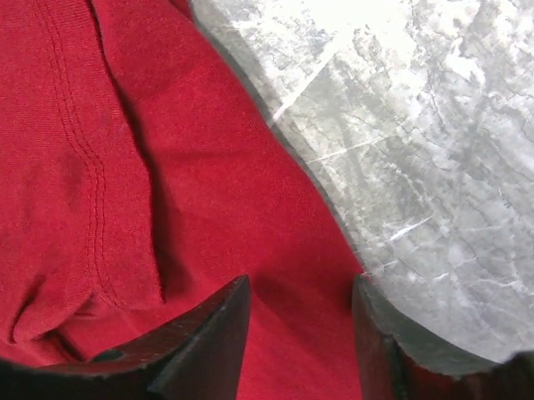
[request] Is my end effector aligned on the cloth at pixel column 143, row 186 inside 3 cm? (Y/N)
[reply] N.
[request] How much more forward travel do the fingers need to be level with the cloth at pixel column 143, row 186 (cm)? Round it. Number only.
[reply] 2
